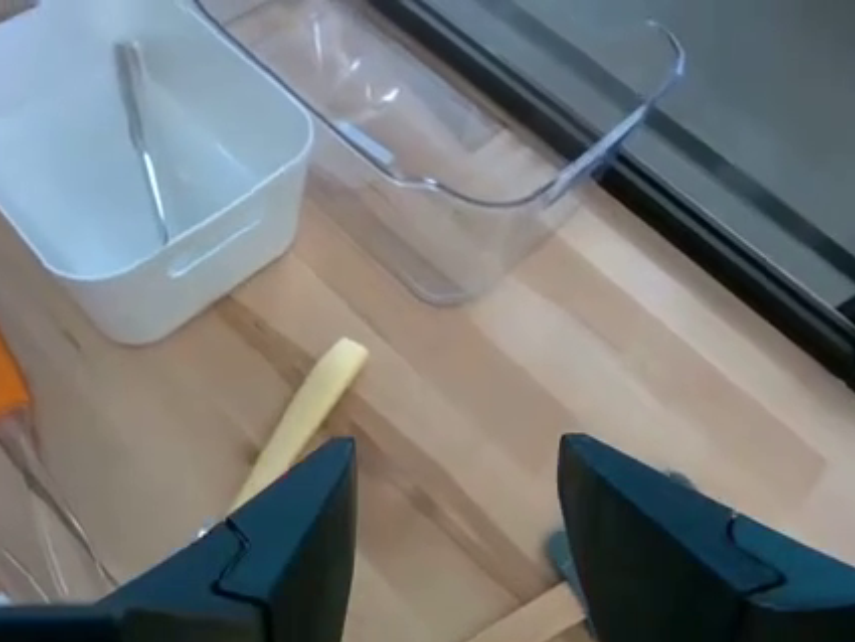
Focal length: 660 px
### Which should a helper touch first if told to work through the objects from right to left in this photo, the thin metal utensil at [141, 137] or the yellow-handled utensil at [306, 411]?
the yellow-handled utensil

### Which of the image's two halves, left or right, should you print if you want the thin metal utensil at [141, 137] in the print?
left

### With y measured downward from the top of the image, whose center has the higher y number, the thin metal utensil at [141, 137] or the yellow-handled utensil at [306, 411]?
the yellow-handled utensil

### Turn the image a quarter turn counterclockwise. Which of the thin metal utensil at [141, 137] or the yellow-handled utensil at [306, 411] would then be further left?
the thin metal utensil

